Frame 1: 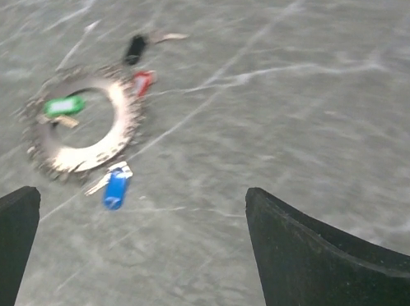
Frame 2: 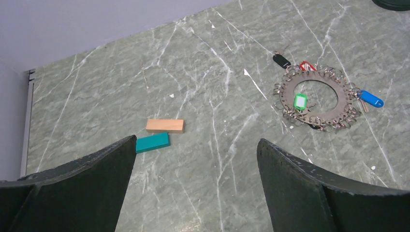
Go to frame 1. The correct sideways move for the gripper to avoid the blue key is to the right.
